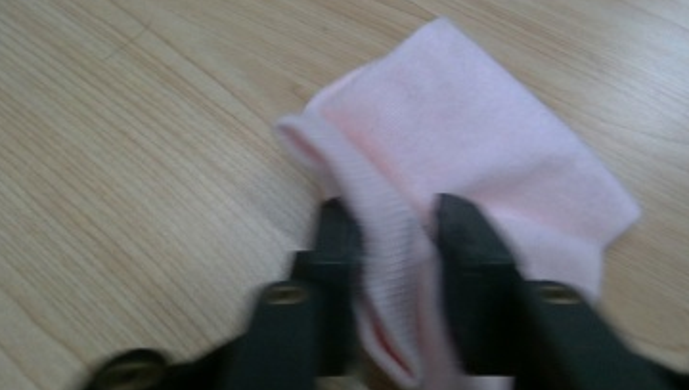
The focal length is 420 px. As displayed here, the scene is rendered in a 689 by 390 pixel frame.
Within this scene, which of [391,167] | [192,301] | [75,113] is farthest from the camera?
[75,113]

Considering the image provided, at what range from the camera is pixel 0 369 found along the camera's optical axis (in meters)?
0.101

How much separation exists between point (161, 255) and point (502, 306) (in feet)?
0.290

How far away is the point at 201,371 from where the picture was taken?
6.3 centimetres

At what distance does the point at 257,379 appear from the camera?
52mm

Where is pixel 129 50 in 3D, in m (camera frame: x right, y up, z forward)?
(-0.075, 0.051, 0.150)

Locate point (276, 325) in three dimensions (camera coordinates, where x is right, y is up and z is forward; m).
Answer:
(-0.010, -0.019, 0.061)

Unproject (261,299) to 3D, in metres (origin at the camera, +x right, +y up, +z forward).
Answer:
(-0.013, -0.017, 0.067)

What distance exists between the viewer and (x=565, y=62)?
14.6cm

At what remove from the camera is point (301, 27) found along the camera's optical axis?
0.155 m

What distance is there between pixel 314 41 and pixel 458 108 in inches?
3.12

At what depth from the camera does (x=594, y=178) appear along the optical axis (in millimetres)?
90

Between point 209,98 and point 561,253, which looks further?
point 209,98

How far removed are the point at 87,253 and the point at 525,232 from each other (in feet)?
0.369

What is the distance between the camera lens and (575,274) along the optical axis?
0.287 feet

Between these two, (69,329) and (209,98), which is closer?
(69,329)

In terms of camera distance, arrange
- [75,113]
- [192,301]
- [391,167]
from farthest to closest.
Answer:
1. [75,113]
2. [192,301]
3. [391,167]

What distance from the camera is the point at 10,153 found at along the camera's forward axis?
0.130 metres

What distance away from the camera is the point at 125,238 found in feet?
0.383

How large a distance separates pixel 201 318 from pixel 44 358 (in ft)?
0.123

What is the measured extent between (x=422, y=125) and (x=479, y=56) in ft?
0.081

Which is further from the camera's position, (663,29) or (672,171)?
(663,29)

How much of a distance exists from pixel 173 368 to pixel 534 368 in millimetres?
54
